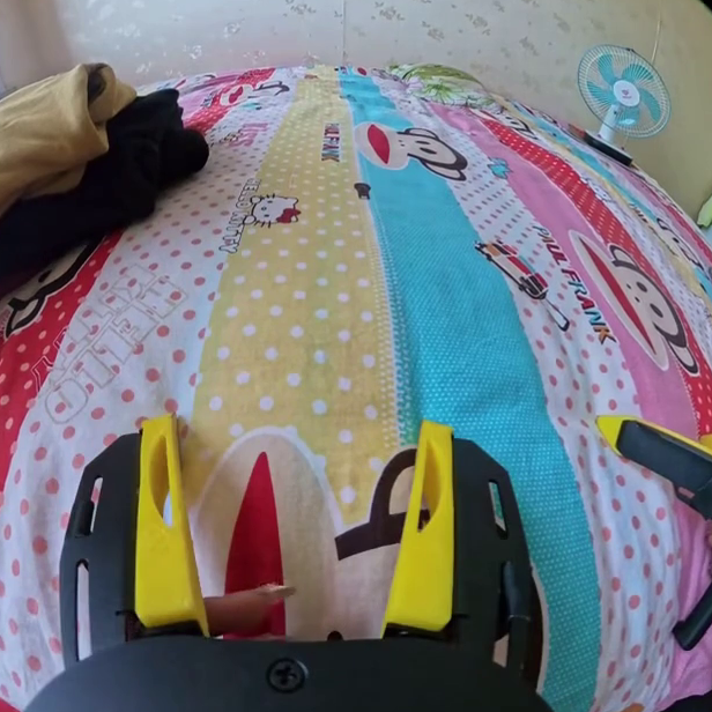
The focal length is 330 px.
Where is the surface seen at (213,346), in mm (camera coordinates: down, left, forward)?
(-8, 81, 176)

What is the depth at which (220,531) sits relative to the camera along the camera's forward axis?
4.51 inches

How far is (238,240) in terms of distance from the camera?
242 millimetres

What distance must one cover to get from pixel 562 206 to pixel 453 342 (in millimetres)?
394

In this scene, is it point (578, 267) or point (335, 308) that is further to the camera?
point (578, 267)

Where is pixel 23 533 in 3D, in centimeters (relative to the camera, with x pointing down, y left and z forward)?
(7.8, 16.0, 8.6)

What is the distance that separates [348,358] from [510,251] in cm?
22.6

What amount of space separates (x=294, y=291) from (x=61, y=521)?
18.9 centimetres

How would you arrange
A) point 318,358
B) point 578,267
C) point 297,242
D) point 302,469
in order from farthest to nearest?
1. point 578,267
2. point 297,242
3. point 318,358
4. point 302,469

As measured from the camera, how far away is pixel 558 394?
0.205m

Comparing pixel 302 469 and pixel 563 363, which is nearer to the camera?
pixel 302 469

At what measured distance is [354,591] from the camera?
0.108m

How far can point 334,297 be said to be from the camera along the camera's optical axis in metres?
0.212

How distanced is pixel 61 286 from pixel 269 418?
23.0cm

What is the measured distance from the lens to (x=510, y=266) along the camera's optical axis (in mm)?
285

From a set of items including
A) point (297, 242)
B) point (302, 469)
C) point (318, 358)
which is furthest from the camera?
point (297, 242)

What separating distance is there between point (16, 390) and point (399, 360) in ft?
0.819

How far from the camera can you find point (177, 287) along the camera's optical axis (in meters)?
0.204

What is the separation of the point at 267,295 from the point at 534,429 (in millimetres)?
184

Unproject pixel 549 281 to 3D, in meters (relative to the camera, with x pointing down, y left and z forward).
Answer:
(-0.077, -0.186, 0.288)

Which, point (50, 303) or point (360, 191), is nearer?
point (50, 303)

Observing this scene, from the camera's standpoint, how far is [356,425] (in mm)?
158

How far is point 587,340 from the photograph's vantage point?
9.90 inches
